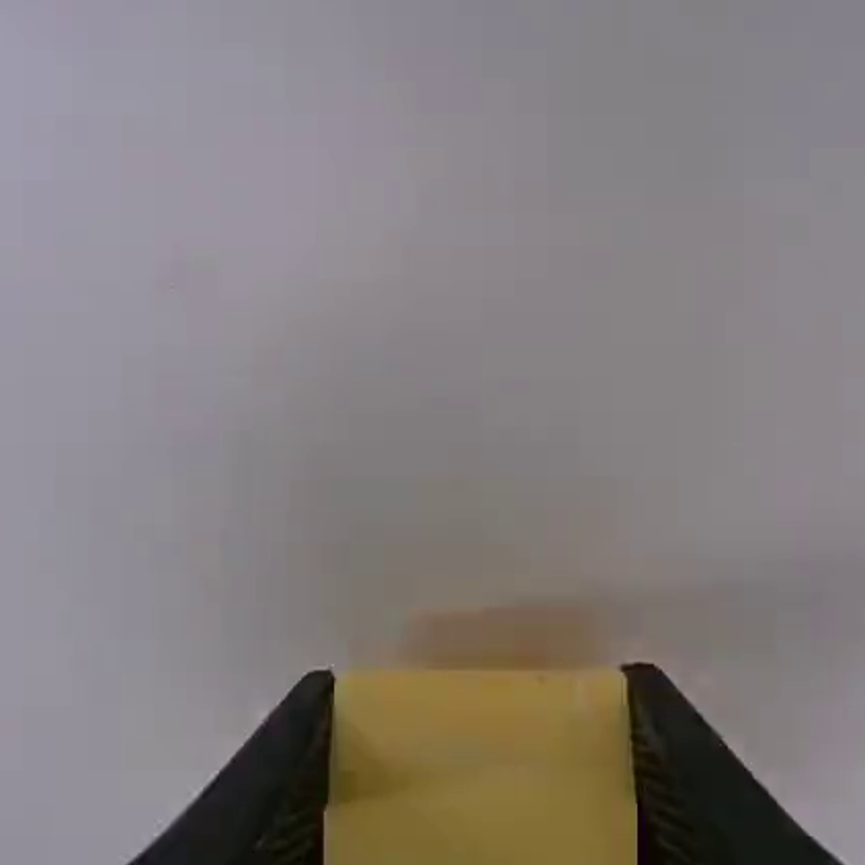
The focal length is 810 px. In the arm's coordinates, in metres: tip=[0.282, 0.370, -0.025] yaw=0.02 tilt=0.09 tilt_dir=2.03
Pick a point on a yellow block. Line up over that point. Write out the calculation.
Yellow block: at (478, 779)
Where the gripper would land: (489, 714)
Gap right in the picture ≈ -0.001 m
Gap up in the picture ≈ 0.003 m
Picture right, in the arm's axes = (cos(yaw), sin(yaw)) = (cos(0.02), sin(0.02)) = (1.000, 0.020)
Picture up, in the arm's axes = (-sin(yaw), cos(yaw)) = (-0.020, 1.000)
Move = gap right × picture right + gap up × picture up = -0.001 × (1.000, 0.020) + 0.003 × (-0.020, 1.000) = (-0.001, 0.003) m
New position = tip + move = (0.282, 0.370) + (-0.001, 0.003) = (0.281, 0.373) m
Distance to move = √((-0.001)² + 0.003²) = 0.003 m
Lined up before the move (within 0.02 m)? 0.003 < 0.02, so yes
